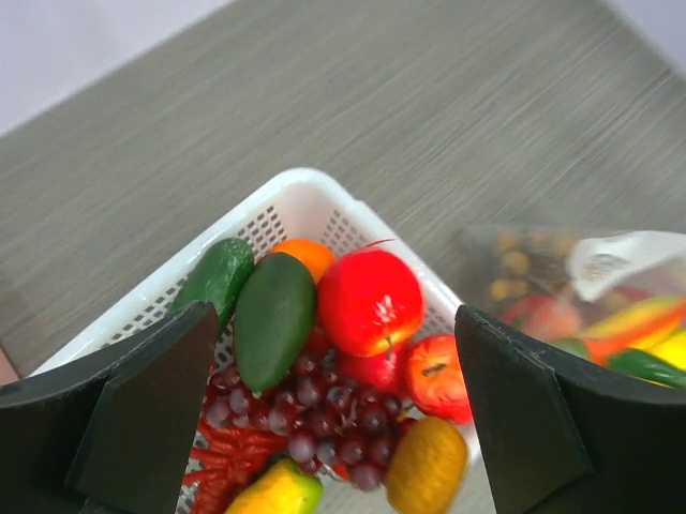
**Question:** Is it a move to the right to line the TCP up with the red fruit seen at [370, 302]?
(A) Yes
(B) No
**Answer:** A

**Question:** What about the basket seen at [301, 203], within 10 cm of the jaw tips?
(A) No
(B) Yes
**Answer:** A

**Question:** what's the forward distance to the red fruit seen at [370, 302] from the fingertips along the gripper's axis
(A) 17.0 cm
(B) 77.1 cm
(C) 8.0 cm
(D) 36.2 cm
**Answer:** C

